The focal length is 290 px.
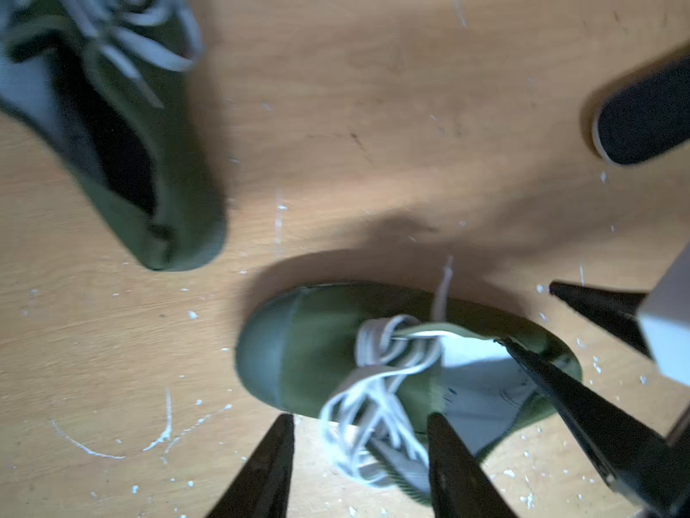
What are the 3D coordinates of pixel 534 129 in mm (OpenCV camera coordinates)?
(169, -108, 254)

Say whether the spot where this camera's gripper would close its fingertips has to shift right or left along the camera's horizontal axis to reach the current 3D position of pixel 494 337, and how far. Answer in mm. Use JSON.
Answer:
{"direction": "right", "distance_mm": 103}

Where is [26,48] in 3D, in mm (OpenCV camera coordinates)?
(-173, -107, 163)

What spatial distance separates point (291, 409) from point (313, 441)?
6.2 cm

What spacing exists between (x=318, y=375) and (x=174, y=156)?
169 mm

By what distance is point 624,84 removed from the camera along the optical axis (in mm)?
257

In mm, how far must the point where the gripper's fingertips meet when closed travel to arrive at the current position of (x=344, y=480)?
213

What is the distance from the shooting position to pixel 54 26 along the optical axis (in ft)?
0.516

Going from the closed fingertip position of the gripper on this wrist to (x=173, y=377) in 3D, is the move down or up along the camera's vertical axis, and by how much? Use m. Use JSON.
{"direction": "down", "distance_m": 0.042}

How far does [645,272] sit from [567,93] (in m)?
0.174

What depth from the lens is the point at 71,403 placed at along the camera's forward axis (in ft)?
0.804

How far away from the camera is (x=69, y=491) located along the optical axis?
0.815 ft

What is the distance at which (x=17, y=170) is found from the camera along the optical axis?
0.234 metres

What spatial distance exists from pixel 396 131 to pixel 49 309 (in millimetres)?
316

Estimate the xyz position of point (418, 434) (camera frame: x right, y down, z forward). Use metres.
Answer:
(0.047, 0.105, 0.184)

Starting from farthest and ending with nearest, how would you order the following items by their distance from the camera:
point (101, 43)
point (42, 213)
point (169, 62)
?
point (42, 213)
point (169, 62)
point (101, 43)

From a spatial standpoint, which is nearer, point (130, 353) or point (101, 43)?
point (101, 43)

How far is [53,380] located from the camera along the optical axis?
0.799 ft

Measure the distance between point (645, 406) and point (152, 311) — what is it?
1.516 feet

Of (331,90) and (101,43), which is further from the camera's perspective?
(331,90)

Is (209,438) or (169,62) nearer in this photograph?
(169,62)

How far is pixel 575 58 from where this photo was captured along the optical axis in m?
0.253

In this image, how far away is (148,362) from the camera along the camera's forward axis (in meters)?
0.247

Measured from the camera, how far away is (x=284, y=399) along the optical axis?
0.214 metres

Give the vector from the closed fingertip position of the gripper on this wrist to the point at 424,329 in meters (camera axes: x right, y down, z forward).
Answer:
(0.046, -0.011, 0.080)

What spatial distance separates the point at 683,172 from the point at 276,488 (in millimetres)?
407

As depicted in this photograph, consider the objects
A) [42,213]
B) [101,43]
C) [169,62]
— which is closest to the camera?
[101,43]
